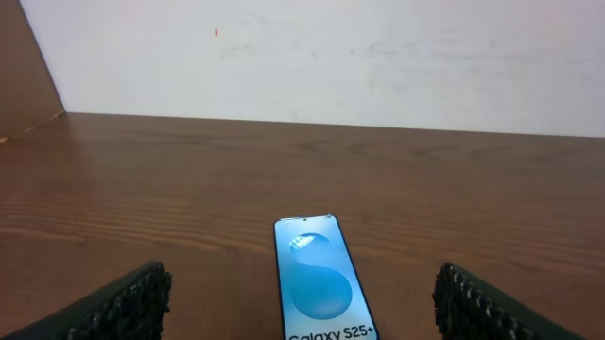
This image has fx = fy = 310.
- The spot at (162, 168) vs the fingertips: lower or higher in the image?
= higher
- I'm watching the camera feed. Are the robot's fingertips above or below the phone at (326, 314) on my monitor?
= above
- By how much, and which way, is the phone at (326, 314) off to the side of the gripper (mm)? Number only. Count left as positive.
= -19
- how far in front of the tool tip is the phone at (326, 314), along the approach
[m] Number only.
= 0.106
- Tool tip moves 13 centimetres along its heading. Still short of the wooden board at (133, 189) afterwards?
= yes
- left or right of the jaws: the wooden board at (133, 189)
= left
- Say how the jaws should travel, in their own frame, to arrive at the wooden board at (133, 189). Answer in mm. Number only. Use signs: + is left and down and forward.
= [233, 134, 290]
